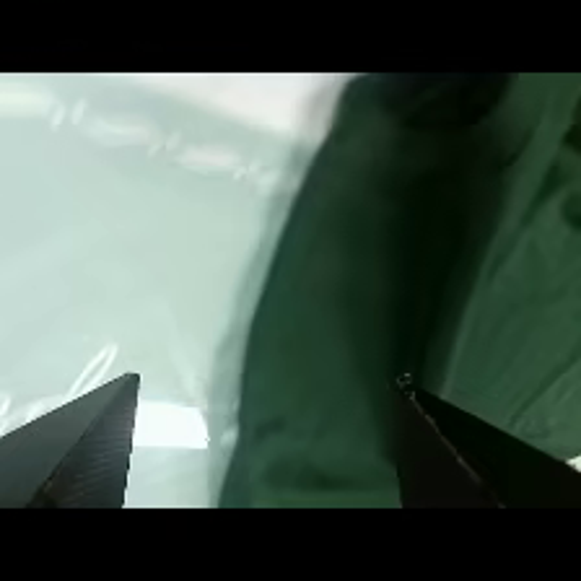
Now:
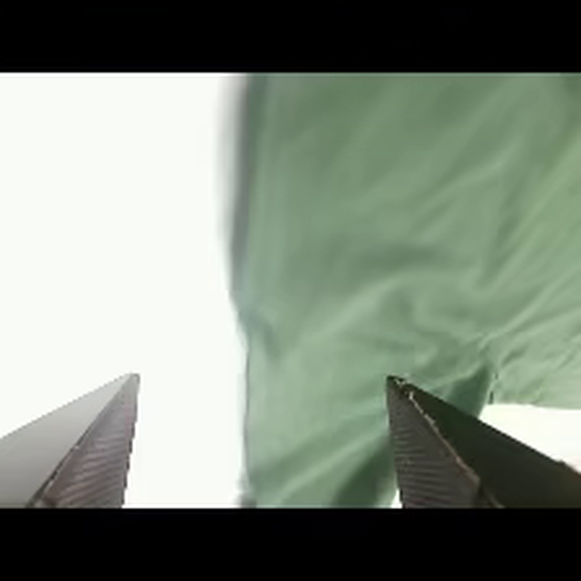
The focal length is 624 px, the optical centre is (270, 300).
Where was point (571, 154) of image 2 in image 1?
[481, 269]
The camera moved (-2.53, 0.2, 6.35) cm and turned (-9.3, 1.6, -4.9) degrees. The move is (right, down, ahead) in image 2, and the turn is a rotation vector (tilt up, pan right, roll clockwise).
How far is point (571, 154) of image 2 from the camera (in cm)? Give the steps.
Same point in image 1: (481, 269)
Lens distortion: small
Corrected for the turn = (481, 269) rotated by (9.3, -1.6, 4.9) degrees = (472, 184)
Parallax in x = 472 − 571 = -99 px
Pixels from centre = 472 − 270 = 202 px
Depth = (focal length × move right − pixels from centre × move ahead) / parallax = (624 × (-2.53) − 202 × 6.35) / (-99) = (-1578.72 − 1282.7) / (-99) = -2861.42 / (-99) = 28.9 cm
